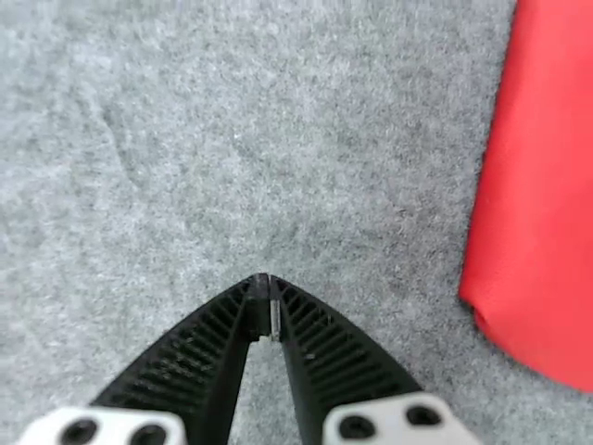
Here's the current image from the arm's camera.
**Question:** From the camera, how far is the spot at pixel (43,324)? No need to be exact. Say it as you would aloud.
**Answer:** one hundred thirty-six millimetres

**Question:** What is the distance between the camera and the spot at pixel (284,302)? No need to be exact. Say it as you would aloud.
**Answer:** one hundred eighteen millimetres

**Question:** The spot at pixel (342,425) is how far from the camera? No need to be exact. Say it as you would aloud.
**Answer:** seventy-three millimetres

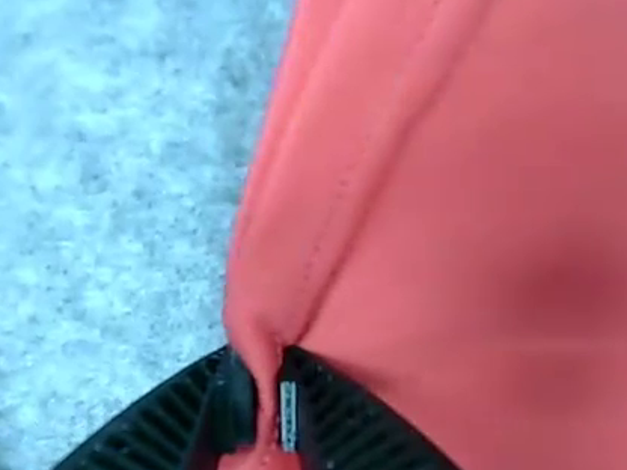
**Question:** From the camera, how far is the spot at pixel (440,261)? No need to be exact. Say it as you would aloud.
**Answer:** one hundred sixteen millimetres

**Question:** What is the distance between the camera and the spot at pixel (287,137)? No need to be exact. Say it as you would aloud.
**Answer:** one hundred five millimetres

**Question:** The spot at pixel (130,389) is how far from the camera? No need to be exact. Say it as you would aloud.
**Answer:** one hundred eighteen millimetres

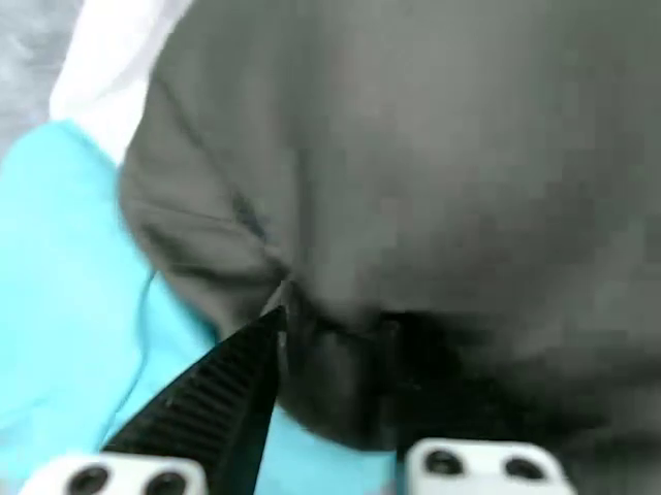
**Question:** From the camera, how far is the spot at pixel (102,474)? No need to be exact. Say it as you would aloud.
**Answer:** seventy-two millimetres

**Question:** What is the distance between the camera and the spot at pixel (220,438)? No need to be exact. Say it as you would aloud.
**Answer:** eighty-four millimetres

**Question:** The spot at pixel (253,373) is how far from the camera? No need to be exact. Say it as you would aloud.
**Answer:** one hundred one millimetres

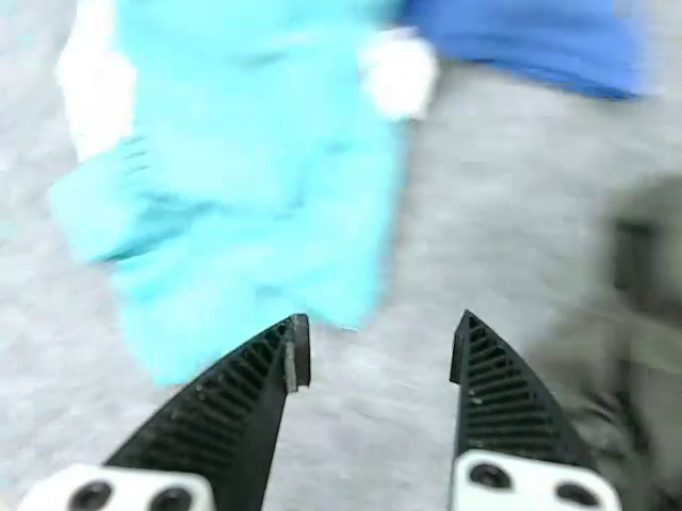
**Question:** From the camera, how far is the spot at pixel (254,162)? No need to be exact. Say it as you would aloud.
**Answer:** two hundred twenty-four millimetres

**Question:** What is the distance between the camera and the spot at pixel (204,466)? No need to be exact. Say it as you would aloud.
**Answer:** eighty millimetres

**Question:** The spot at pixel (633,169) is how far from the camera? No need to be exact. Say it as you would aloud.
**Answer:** two hundred thirty-five millimetres

